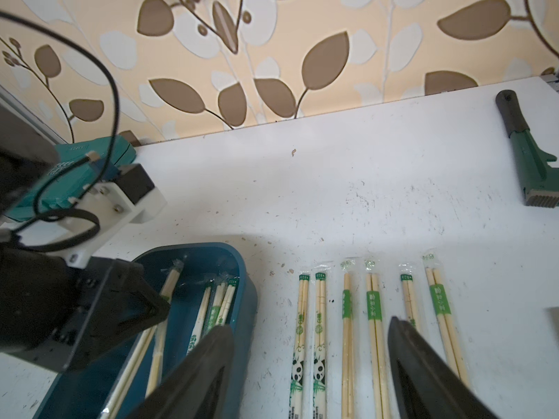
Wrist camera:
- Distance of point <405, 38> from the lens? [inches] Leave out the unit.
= 15.2
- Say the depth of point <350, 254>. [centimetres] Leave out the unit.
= 28.3
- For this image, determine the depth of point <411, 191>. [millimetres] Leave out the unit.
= 306
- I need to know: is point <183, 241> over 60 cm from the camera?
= No.
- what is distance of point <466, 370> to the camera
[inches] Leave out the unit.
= 7.3
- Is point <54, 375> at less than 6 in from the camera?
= No.
